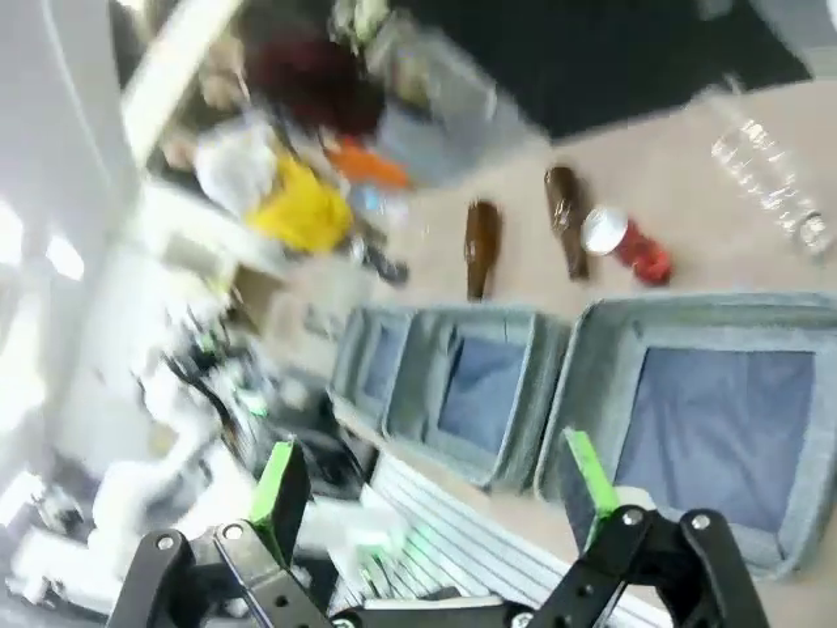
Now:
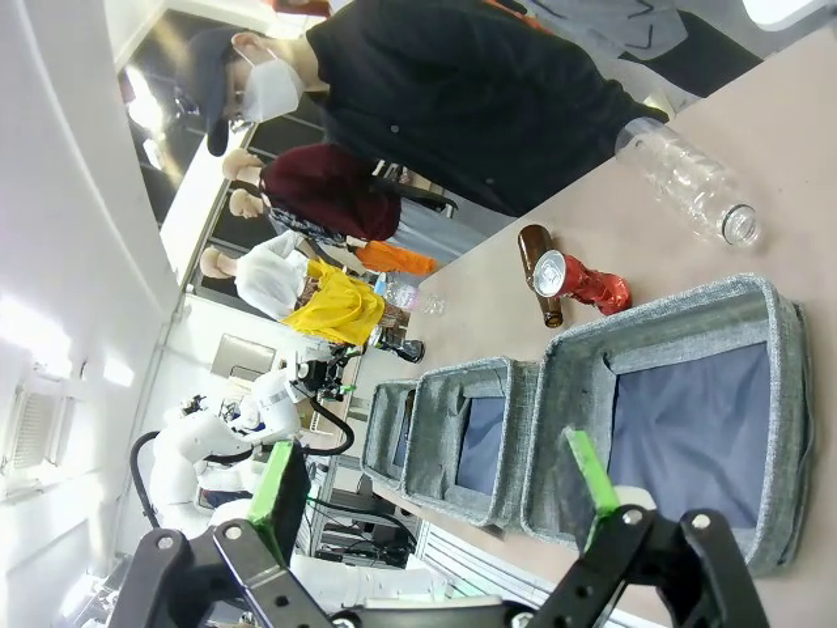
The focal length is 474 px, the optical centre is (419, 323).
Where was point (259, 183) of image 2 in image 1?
[240, 71]
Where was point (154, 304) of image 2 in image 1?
[110, 190]
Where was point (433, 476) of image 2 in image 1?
[414, 416]
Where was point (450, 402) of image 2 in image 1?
[442, 339]
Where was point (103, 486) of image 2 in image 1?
[45, 384]
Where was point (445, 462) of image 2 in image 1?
[429, 402]
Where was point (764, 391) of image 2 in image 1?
[803, 401]
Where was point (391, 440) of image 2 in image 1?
[362, 366]
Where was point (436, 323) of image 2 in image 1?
[423, 249]
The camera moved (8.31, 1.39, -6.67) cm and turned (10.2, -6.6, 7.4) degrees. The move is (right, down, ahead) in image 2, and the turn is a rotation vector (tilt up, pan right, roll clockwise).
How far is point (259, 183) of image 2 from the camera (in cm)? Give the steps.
In image 1: (240, 71)
Lens distortion: too large to triangulate
Depth ~ 206.2 cm
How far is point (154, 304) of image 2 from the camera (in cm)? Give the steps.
In image 1: (110, 190)
Lens distortion: too large to triangulate
Depth ~ 448.9 cm
